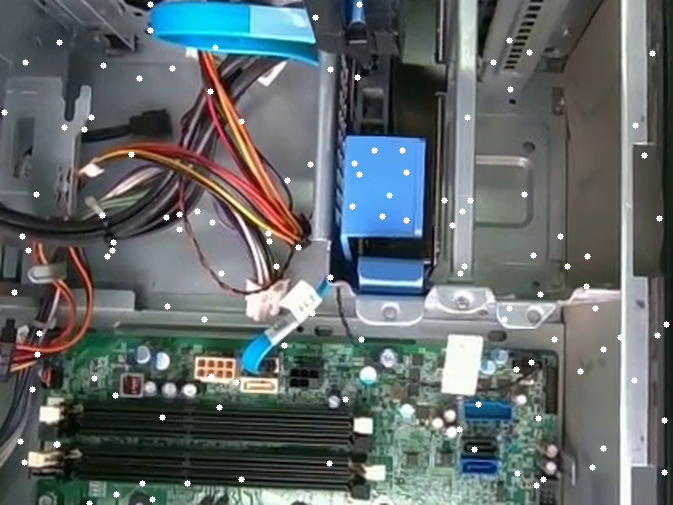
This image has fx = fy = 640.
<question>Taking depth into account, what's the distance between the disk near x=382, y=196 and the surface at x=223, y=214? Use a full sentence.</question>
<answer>The direct distance between the disk near x=382, y=196 and the surface at x=223, y=214 works out to 5.8 in.</answer>
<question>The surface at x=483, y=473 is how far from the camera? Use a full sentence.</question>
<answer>Seen from the camera, the surface at x=483, y=473 lies at a depth of 11.1 in.</answer>
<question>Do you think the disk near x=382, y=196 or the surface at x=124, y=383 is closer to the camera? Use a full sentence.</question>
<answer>Comparing the disk near x=382, y=196 with the surface at x=124, y=383, the nearer to the camera is the disk near x=382, y=196.</answer>
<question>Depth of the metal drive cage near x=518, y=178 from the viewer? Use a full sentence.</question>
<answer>Measured from the camera, the metal drive cage near x=518, y=178 is 12.4 in away.</answer>
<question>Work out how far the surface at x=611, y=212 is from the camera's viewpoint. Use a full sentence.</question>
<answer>By my estimate, the surface at x=611, y=212 is 9.2 in from the camera.</answer>
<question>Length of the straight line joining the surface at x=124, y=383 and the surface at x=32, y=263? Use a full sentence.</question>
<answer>The real-world distance between the surface at x=124, y=383 and the surface at x=32, y=263 is approximately 2.9 in.</answer>
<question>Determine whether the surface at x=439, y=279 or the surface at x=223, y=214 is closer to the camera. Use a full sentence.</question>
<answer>In the depth comparison of the surface at x=439, y=279 and the surface at x=223, y=214, the closer one is the surface at x=439, y=279.</answer>
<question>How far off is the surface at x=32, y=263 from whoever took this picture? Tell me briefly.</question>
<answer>The depth at the surface at x=32, y=263 is 12.5 in.</answer>
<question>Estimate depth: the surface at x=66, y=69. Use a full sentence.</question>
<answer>The distance between the lens and the surface at x=66, y=69 is 13.2 in.</answer>
